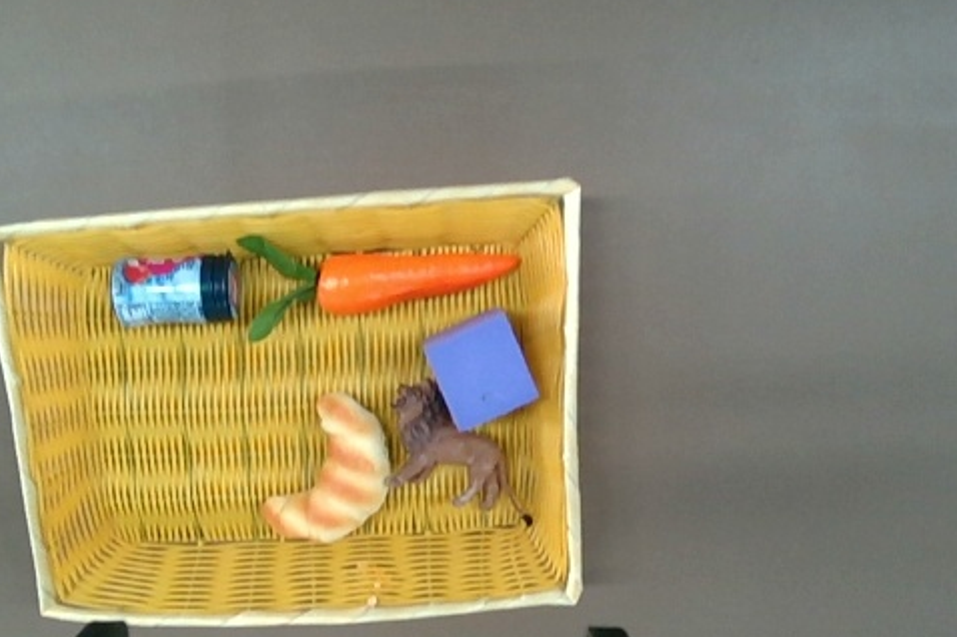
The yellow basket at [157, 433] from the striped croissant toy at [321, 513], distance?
Straight line: 14.1 cm.
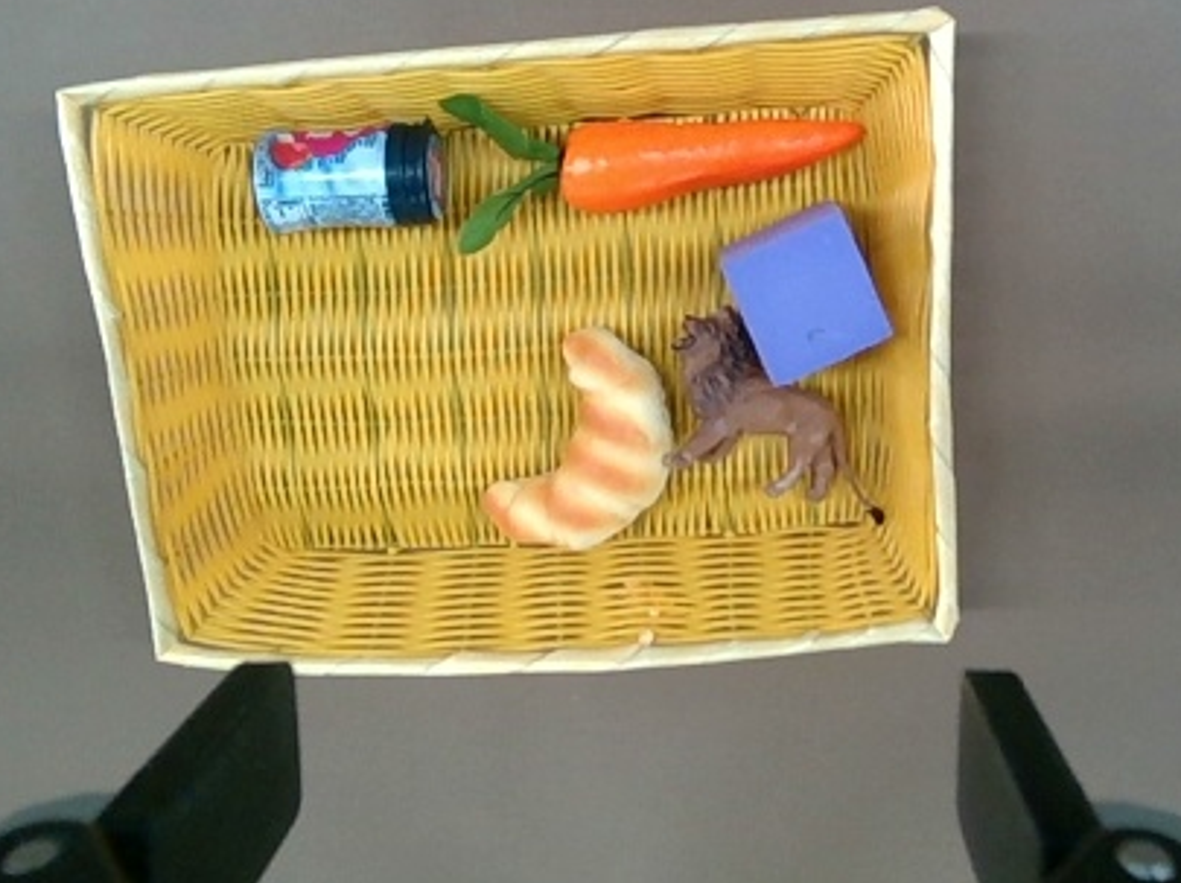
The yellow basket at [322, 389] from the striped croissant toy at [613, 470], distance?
Straight line: 15.9 cm.
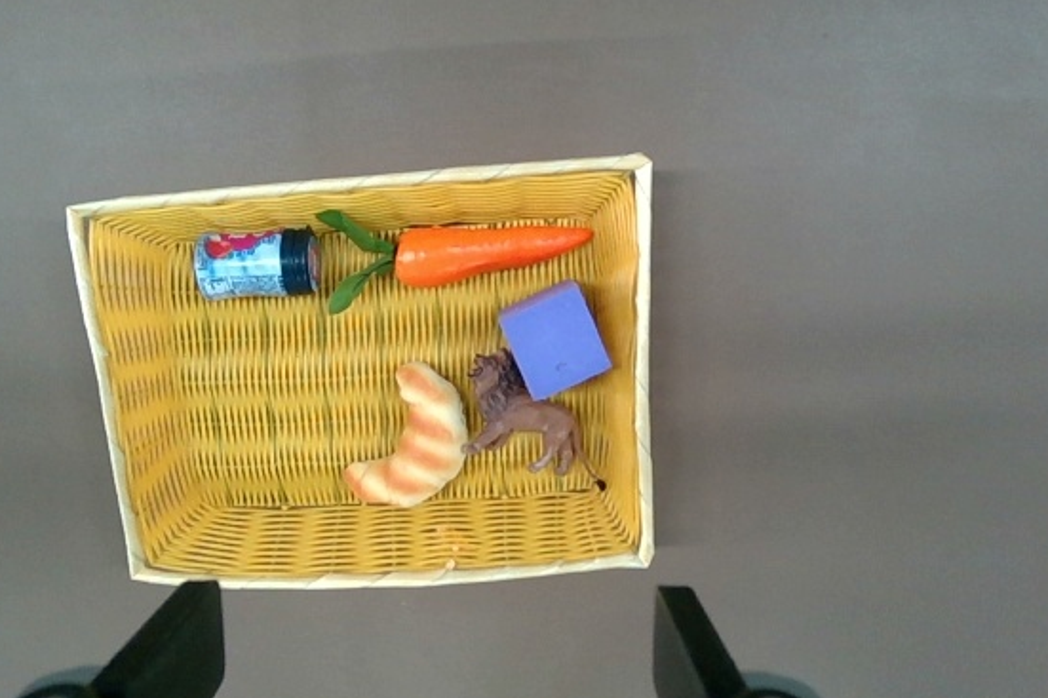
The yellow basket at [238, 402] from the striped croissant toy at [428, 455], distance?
Straight line: 15.9 cm.
